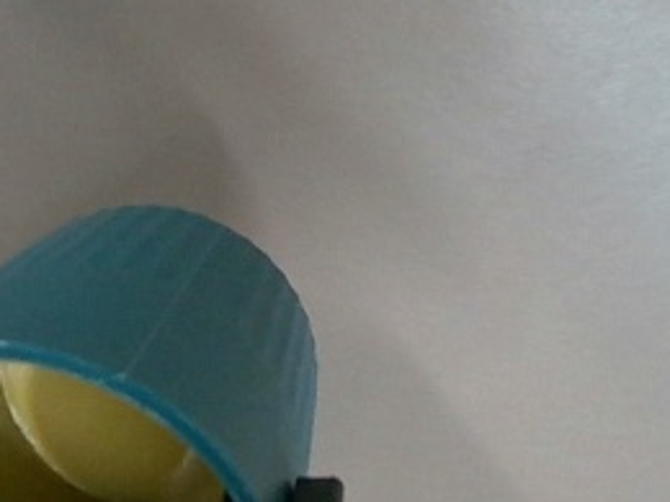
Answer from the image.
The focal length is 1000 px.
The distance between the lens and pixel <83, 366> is 13 cm.
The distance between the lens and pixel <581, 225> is 28 cm.
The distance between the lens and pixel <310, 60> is 27 cm.
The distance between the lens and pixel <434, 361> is 29 cm.
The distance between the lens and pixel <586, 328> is 28 cm.
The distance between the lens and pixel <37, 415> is 22 cm.
